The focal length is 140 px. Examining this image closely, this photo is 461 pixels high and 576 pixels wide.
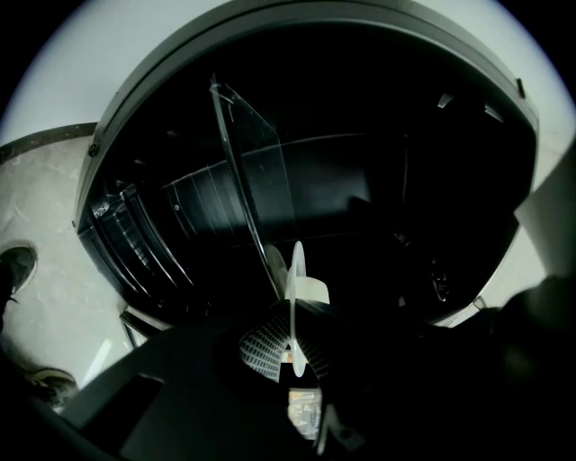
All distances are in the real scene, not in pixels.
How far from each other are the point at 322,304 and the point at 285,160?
1.095 feet

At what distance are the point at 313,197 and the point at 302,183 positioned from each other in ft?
0.167

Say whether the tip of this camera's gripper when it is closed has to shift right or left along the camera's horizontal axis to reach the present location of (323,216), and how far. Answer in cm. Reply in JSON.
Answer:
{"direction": "right", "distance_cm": 9.2}

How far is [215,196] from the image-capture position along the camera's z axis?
38.1cm

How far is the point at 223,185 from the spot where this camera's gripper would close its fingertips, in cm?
37.5

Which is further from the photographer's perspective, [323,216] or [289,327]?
[323,216]

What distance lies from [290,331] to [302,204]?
12.95 inches

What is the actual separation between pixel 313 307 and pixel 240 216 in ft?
1.245

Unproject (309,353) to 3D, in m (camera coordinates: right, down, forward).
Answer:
(0.014, 0.090, 0.080)

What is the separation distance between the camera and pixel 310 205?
0.384m

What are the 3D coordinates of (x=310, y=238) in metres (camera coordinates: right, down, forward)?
(0.068, 0.019, 0.436)

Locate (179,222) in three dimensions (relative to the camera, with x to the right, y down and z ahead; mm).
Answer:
(-417, -36, 430)

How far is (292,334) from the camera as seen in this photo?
10.0cm

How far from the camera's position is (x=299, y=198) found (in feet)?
1.230

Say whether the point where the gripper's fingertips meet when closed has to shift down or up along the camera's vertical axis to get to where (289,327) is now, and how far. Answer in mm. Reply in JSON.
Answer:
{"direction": "down", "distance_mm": 26}

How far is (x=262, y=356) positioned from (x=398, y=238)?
0.395 metres

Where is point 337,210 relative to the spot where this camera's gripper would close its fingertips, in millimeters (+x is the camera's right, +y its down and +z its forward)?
(132, -118, 273)

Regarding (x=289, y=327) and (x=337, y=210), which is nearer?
(x=289, y=327)

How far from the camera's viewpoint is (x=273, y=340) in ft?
0.270

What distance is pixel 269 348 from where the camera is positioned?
0.077 meters

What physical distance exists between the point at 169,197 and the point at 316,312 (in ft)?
1.880

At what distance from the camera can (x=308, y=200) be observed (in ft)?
1.234

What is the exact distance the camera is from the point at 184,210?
1.342 ft

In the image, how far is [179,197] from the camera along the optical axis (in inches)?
15.20
